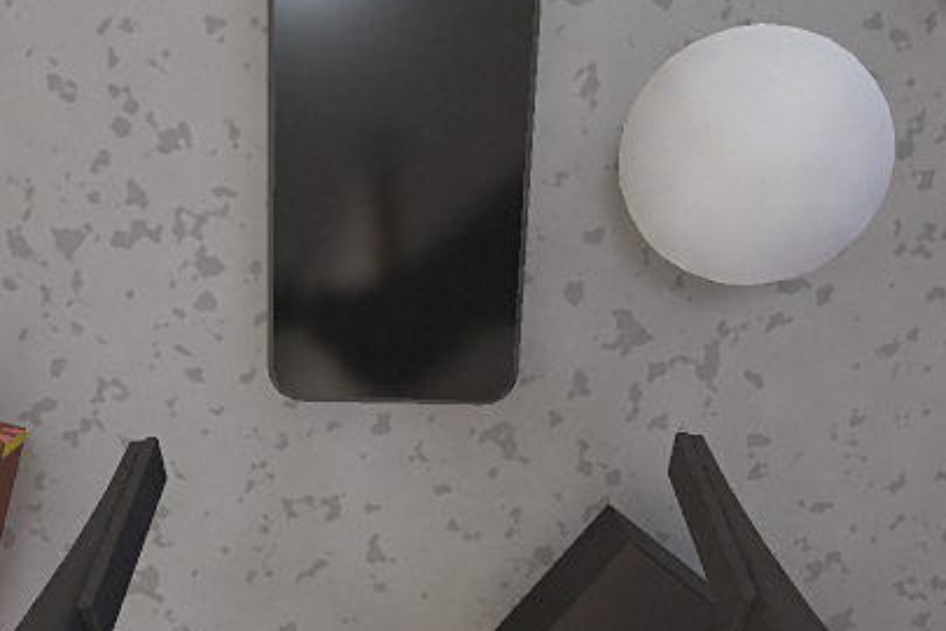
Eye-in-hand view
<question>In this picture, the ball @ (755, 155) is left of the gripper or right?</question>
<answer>Right.</answer>
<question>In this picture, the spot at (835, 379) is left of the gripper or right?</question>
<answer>Right.</answer>
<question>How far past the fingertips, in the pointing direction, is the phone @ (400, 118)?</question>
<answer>11.7 cm along the approach axis.</answer>
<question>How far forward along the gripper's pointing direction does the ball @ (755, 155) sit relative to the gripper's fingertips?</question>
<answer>6.4 cm forward.</answer>
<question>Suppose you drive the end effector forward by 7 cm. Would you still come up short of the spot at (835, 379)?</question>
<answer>yes</answer>
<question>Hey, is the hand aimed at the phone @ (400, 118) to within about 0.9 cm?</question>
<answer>no</answer>
